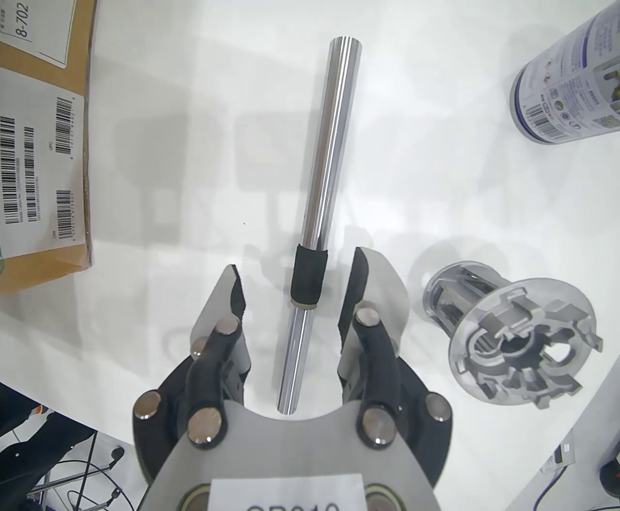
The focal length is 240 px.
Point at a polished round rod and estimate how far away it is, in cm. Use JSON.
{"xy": [329, 144], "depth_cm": 12.1}
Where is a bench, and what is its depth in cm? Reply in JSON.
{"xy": [436, 192], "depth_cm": 12.8}
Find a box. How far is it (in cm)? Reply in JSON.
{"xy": [44, 144], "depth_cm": 12.9}
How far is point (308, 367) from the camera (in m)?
0.175
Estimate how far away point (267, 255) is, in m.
0.157
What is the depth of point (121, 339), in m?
0.205
